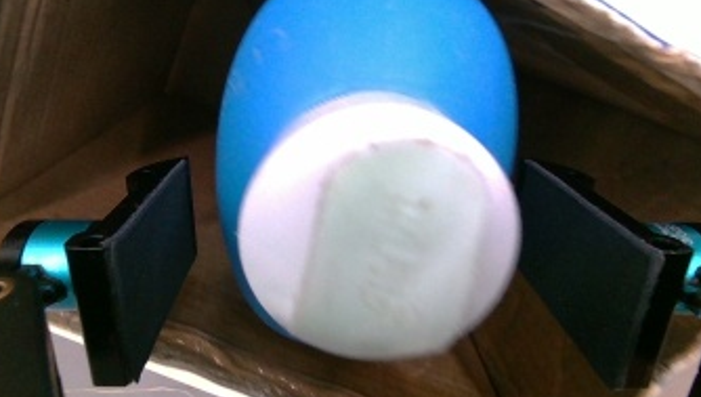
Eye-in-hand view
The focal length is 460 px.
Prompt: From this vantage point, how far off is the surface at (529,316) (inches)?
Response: 6.0 inches

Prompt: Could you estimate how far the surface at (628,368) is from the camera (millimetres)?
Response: 75 millimetres

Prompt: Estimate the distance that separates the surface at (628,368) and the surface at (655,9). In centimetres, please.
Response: 22.6 centimetres

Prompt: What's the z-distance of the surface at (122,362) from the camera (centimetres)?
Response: 6.6 centimetres

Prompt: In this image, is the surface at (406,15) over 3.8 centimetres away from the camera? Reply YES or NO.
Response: YES

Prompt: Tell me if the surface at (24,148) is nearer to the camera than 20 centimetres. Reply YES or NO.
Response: YES

